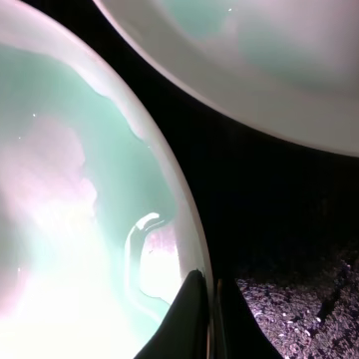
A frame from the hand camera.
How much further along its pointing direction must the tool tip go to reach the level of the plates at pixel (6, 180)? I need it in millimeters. 30 millimeters in the pointing direction.
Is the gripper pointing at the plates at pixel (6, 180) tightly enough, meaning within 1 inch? no
